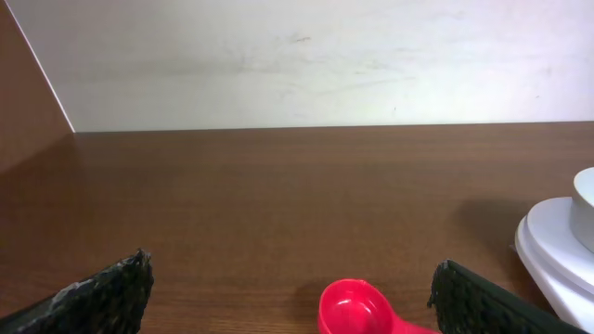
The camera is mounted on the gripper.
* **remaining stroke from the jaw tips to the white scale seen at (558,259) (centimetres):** 12.3
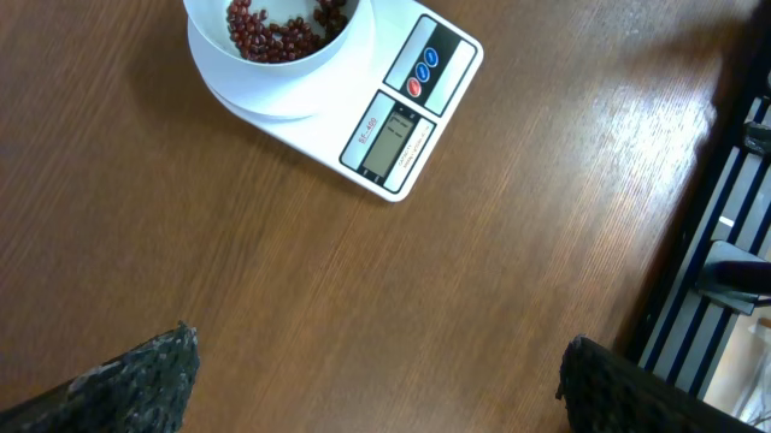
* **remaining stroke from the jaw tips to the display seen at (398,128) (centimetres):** 24.6
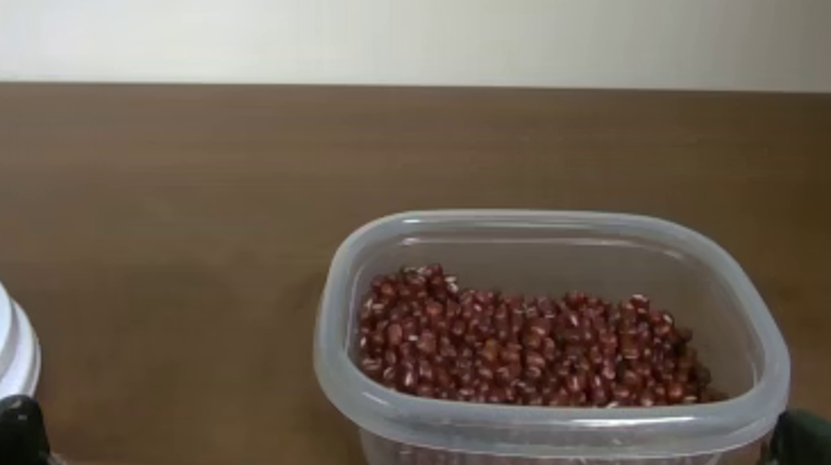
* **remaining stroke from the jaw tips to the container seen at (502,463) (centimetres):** 10.7
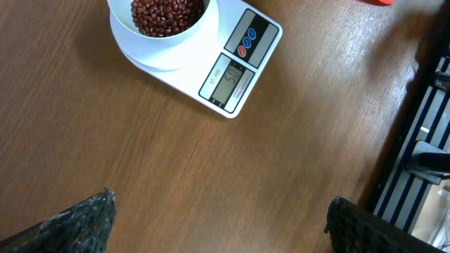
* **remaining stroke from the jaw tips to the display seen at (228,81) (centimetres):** 24.2
